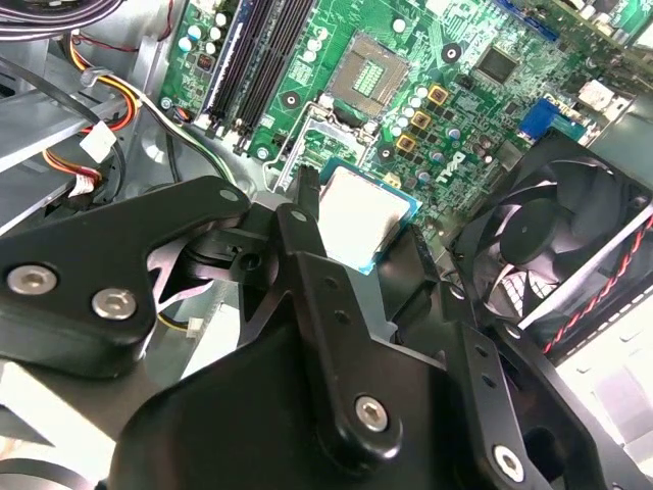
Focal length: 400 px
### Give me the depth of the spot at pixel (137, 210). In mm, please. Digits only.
86

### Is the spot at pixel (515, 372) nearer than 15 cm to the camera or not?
Yes.

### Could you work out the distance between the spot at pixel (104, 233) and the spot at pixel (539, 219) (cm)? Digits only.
19.3

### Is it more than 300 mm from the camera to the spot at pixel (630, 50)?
No.

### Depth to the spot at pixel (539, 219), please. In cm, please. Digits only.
20.0

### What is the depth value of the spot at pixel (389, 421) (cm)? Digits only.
6.3

